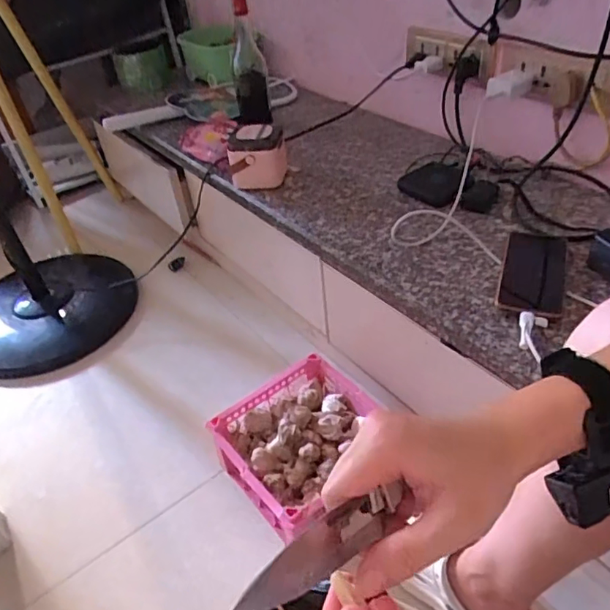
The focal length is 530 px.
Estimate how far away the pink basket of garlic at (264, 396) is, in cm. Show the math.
Edges: (245, 493), (368, 393)
Physical span ≈ 24.8 cm
Span in the image = √((368 - 245)² + (493 - 393)²) = 159 px
Distance = focal length · physical span / span in the image = 530 · 24.8 / 159 = 82.7 cm
